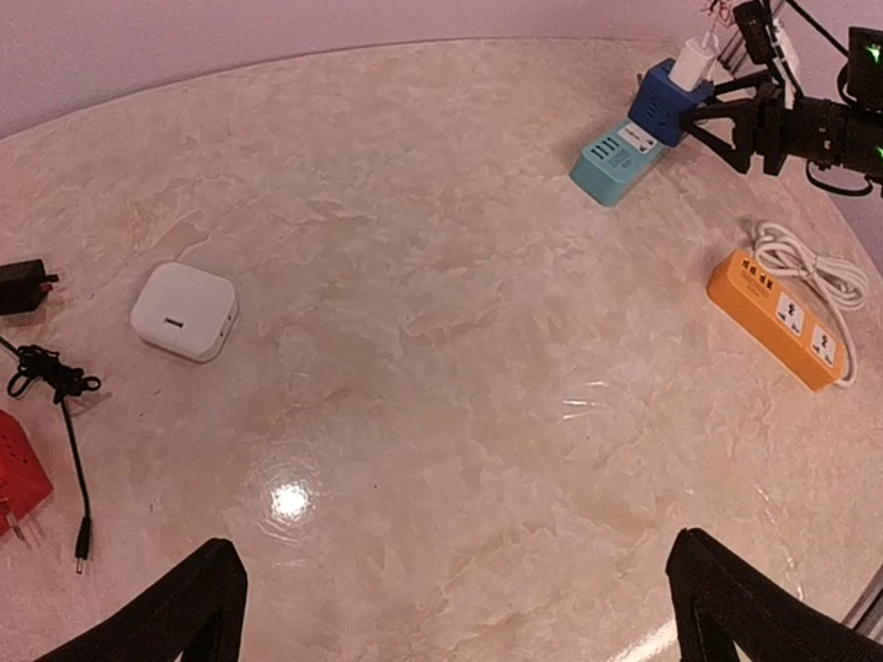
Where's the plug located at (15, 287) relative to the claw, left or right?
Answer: left
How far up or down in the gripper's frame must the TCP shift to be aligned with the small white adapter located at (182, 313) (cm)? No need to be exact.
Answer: down by 4
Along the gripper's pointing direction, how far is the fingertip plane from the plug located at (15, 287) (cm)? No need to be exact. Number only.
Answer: 18
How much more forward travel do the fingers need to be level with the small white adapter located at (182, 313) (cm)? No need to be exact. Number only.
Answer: 21
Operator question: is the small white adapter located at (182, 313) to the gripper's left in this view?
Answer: yes
